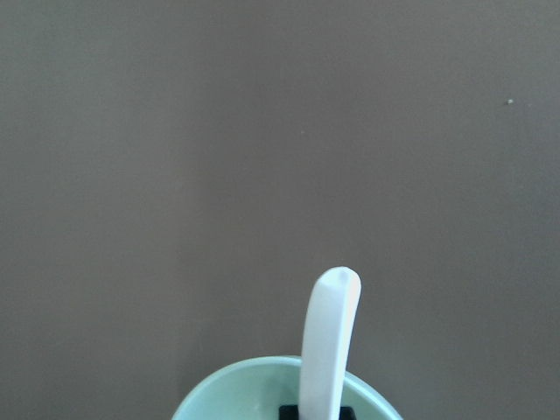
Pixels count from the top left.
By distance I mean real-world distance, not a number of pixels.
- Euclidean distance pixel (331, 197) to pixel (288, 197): 2.7 cm.
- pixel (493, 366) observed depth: 20.4 cm.
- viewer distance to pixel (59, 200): 31.8 cm.
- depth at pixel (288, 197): 25.0 cm.
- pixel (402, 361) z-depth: 21.9 cm.
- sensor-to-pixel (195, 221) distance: 27.2 cm.
